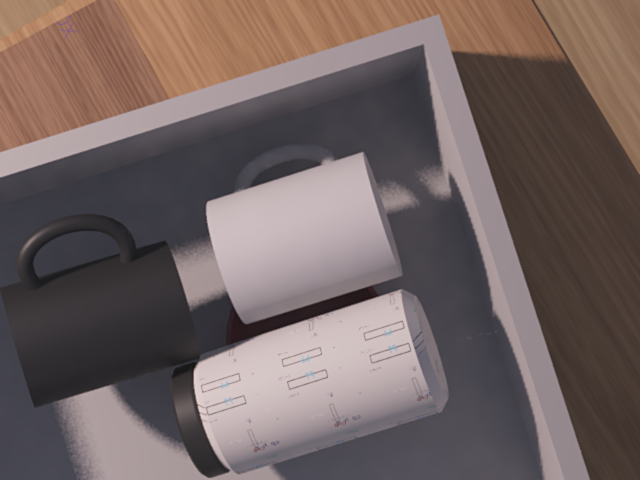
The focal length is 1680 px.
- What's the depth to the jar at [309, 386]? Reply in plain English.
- Depth: 0.97m.
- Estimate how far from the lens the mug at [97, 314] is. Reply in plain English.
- It's 0.96m away.
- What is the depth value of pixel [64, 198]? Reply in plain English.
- That's 1.08m.
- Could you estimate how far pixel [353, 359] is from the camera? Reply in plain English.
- The camera is 0.96m from pixel [353, 359].
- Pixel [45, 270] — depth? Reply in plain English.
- Maybe 1.08m.
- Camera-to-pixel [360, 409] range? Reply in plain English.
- It's 0.97m away.
